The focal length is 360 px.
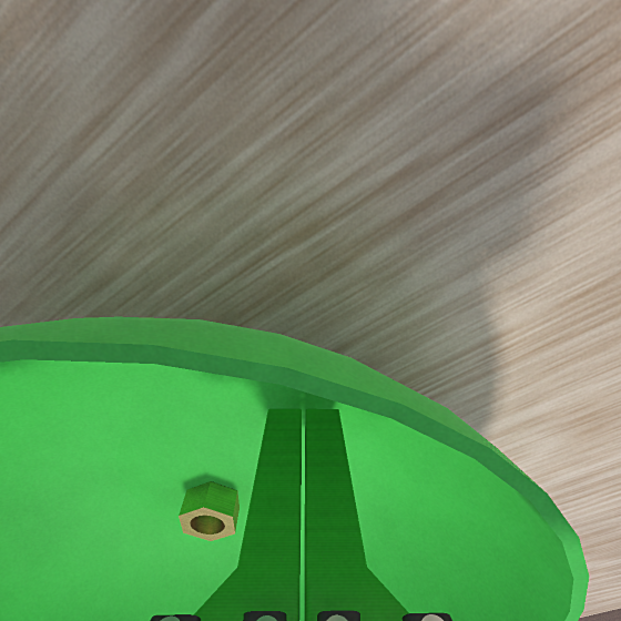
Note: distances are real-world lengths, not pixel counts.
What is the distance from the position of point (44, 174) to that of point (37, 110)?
13 mm

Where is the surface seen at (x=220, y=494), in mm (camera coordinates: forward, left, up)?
(131, 33, -67)

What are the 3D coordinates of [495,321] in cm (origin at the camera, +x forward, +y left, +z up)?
(10.2, -5.3, -0.3)

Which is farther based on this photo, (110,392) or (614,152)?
(110,392)

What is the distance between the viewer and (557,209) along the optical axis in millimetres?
86

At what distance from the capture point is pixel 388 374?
112 millimetres

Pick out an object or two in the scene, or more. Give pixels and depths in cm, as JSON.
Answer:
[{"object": "bowl", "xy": [186, 429], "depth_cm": 12.0}, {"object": "nut", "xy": [210, 504], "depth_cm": 12.7}]

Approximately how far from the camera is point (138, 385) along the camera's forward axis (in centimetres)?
10.8

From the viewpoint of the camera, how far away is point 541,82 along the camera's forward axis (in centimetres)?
7.3

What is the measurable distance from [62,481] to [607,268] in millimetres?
184

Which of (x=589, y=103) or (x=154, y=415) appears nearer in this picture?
(x=589, y=103)

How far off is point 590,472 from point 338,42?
168mm

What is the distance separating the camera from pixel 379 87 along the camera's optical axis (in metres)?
0.073

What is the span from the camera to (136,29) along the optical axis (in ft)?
0.226

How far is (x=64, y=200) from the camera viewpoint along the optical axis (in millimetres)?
85

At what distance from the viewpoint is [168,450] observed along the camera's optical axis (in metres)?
0.125

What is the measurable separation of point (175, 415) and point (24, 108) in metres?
0.088

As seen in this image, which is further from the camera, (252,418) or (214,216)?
(252,418)
